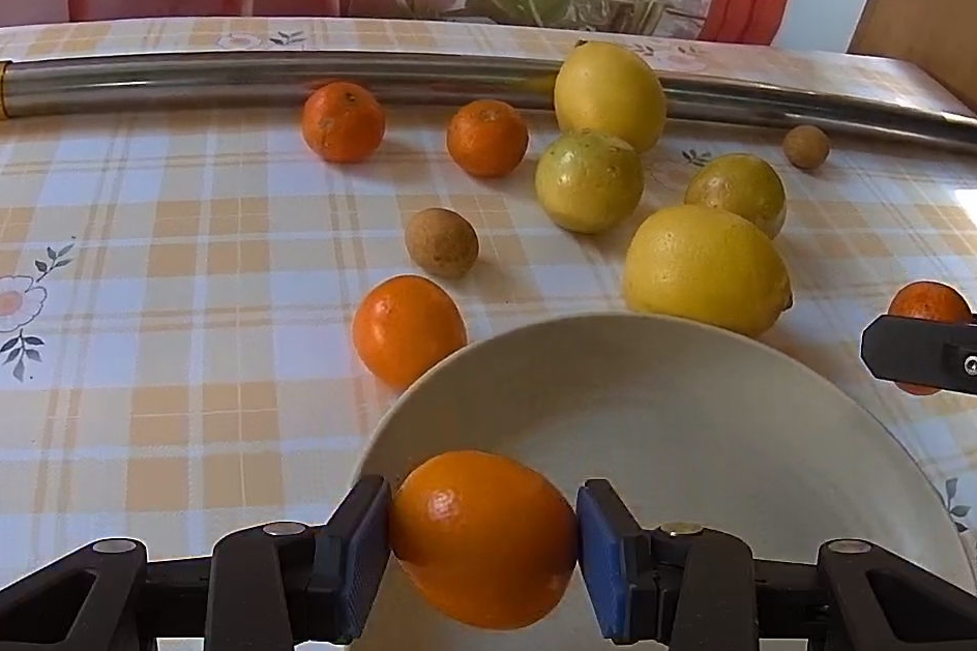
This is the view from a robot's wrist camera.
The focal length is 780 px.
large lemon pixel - (704, 269)
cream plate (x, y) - (700, 440)
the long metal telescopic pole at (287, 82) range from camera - 36.3 cm
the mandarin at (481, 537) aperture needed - 3.5 cm
